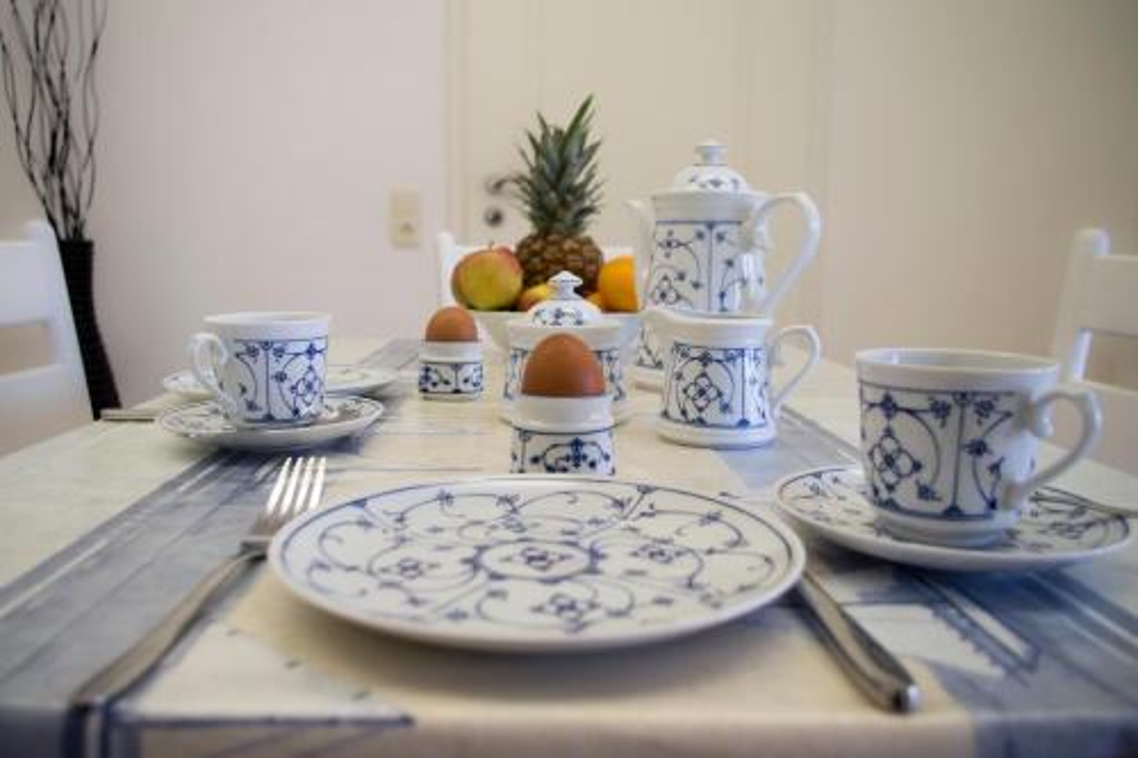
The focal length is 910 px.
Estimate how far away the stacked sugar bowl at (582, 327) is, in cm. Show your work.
Edge pixels: (557, 274), (620, 421)
Real span across the line of sight ~ 14.2 cm
Span in pixels = sqrt((620 - 557)**2 + (421 - 274)**2) = 160 px
Distance from the camera = focal length * real span / span in pixels = 910 * 14.2 / 160 = 80.8 cm
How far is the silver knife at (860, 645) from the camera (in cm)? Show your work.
Edge pixels: (793, 589), (913, 711)
Real span across the line of sight ~ 6.4 cm
Span in pixels = sqrt((913 - 793)**2 + (711 - 589)**2) = 171 px
Distance from the camera = focal length * real span / span in pixels = 910 * 6.4 / 171 = 34.1 cm
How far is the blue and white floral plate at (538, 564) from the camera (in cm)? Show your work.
Edge pixels: (267, 564), (805, 564)
Real span across the line of sight ~ 24.9 cm
Span in pixels = 805 - 267 = 538 px
Distance from the camera = focal length * real span / span in pixels = 910 * 24.9 / 538 = 42.1 cm
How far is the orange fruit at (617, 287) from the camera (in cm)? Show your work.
Edge pixels: (617, 255), (617, 312)
Real span across the line of sight ~ 6.7 cm
Span in pixels = 312 - 255 = 57 px
Distance from the camera = focal length * real span / span in pixels = 910 * 6.7 / 57 = 107.0 cm
